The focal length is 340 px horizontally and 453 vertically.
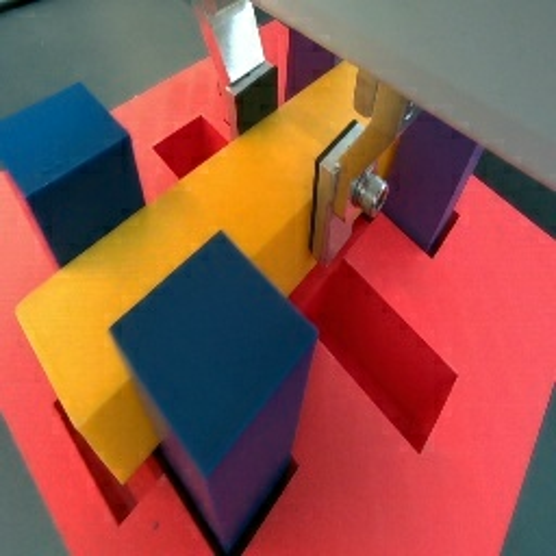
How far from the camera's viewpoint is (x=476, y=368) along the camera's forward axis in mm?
142

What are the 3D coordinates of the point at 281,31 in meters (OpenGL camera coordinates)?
(0.007, 0.132, -0.240)

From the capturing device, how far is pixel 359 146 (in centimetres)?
10.1

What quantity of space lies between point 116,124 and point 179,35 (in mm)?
270

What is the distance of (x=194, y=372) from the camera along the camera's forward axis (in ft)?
0.203

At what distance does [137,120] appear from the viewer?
18.6cm

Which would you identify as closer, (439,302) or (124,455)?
(124,455)

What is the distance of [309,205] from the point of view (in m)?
0.118

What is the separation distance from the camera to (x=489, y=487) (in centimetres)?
12.2

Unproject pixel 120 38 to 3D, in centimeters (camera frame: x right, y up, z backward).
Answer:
(-14.0, 16.7, -31.1)

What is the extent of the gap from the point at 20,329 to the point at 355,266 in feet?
0.456

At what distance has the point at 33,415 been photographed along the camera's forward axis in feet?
0.376

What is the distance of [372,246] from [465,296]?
0.047 m

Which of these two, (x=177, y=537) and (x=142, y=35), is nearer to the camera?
(x=177, y=537)

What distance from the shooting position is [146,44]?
311 millimetres

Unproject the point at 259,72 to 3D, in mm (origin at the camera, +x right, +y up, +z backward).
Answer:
(-5, 59, -129)

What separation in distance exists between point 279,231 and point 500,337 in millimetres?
112

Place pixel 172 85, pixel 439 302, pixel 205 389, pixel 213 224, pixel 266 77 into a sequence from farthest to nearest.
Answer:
pixel 172 85, pixel 439 302, pixel 266 77, pixel 213 224, pixel 205 389

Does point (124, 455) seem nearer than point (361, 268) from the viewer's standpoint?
Yes

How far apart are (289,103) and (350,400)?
0.313ft

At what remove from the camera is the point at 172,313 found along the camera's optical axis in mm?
67

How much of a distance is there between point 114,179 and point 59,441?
0.227 ft

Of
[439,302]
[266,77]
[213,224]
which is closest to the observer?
[213,224]
